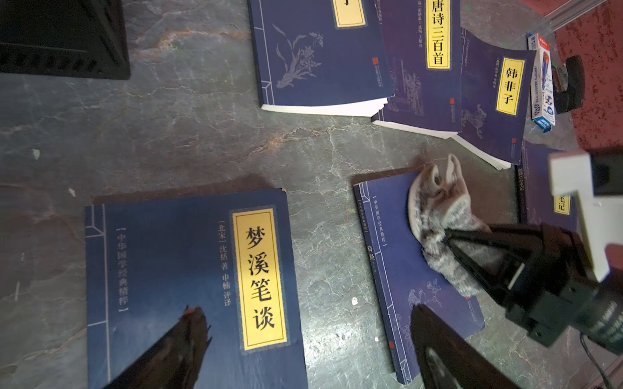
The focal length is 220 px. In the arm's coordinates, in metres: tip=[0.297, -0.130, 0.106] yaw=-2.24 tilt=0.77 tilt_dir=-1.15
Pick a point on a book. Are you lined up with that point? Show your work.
Book: at (195, 252)
Where the gripper would land if it went straight down: (268, 284)
Gap right in the image ≈ -0.050 m
Gap up in the image ≈ 0.022 m
Image right, in the arm's axes = (cos(yaw), sin(yaw)) = (cos(-2.24), sin(-2.24)) = (-0.620, -0.784)
Image up, in the arm's axes = (-sin(yaw), cos(yaw)) = (0.784, -0.620)
Move = gap right × image right + gap up × image up = -0.050 × (-0.620, -0.784) + 0.022 × (0.784, -0.620) = (0.048, 0.026) m
New position = tip + move = (0.297, -0.130) + (0.048, 0.026) = (0.345, -0.104) m
Distance to move = √(0.048² + 0.026²) = 0.055 m
Lined up (within 0.02 m)? 0.055 ≥ 0.02, so no
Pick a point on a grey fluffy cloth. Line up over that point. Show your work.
Grey fluffy cloth: at (440, 200)
Where the gripper would land if it went straight down: (268, 284)
Gap right in the image ≈ 0.182 m
Gap up in the image ≈ 0.068 m
Image right, in the arm's axes = (cos(yaw), sin(yaw)) = (cos(-2.24), sin(-2.24)) = (-0.620, -0.784)
Image up, in the arm's axes = (-sin(yaw), cos(yaw)) = (0.784, -0.620)
Move = gap right × image right + gap up × image up = 0.182 × (-0.620, -0.784) + 0.068 × (0.784, -0.620) = (-0.060, -0.185) m
New position = tip + move = (0.297, -0.130) + (-0.060, -0.185) = (0.237, -0.315) m
Distance to move = √((-0.060)² + (-0.185)²) = 0.194 m
Lined up before the move (within 0.02 m)? 0.194 ≥ 0.02, so no
